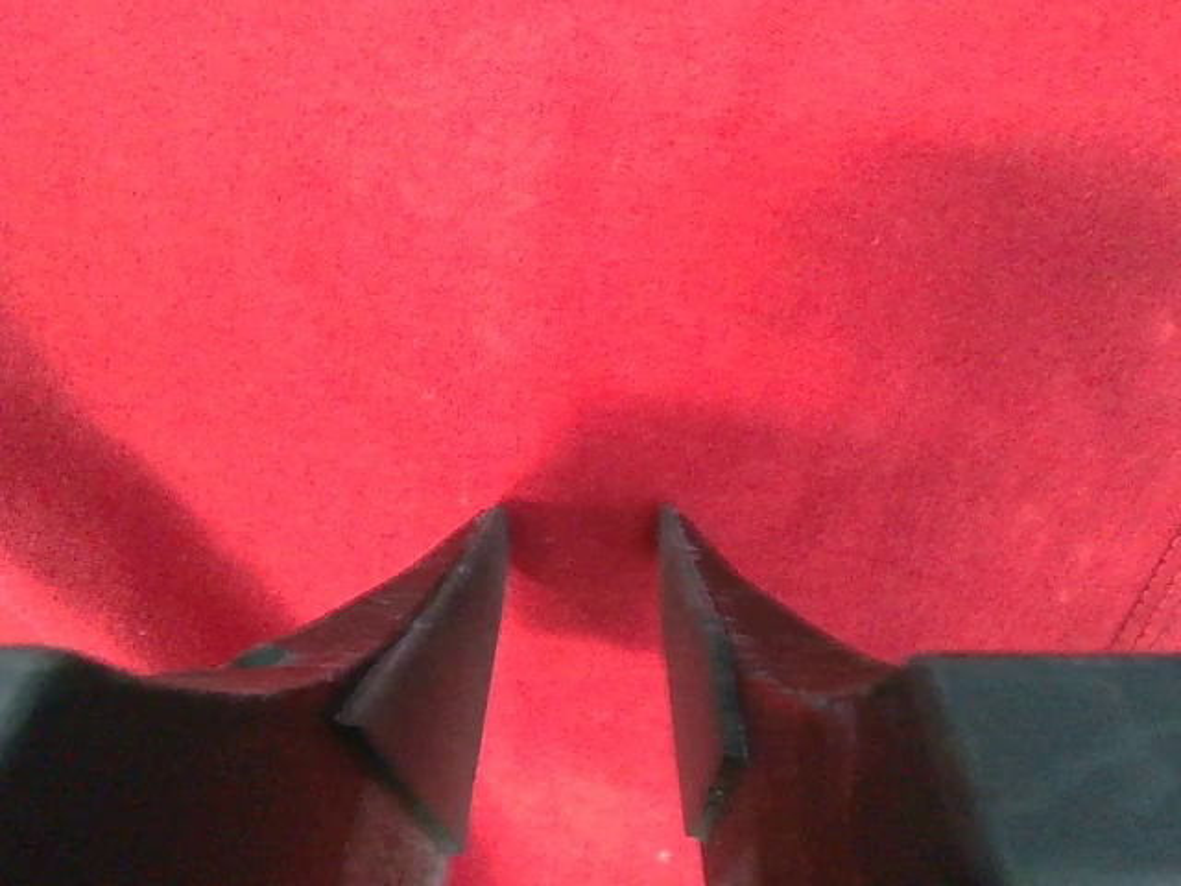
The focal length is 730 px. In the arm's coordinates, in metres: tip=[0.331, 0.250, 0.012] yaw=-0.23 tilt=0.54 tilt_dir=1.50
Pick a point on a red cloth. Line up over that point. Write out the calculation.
Red cloth: at (814, 272)
Where the gripper would land: (579, 529)
Error right in the picture ≈ 0.043 m
Error up in the picture ≈ 0.052 m
Picture right, in the arm's axes = (cos(yaw), sin(yaw)) = (cos(-0.23), sin(-0.23)) = (0.974, -0.228)
Picture up, in the arm's axes = (-sin(yaw), cos(yaw)) = (0.228, 0.974)
Move = error right * picture right + error up * picture up = 0.043 * (0.974, -0.228) + 0.052 * (0.228, 0.974) = (0.054, 0.041) m
Goal = tip + move = (0.331, 0.250) + (0.054, 0.041) = (0.385, 0.291) m
Length of the move = sqrt(0.054^2 + 0.041^2) = 0.068 m
Lined up before the move (within 0.02 m)? 0.068 >= 0.02, so no
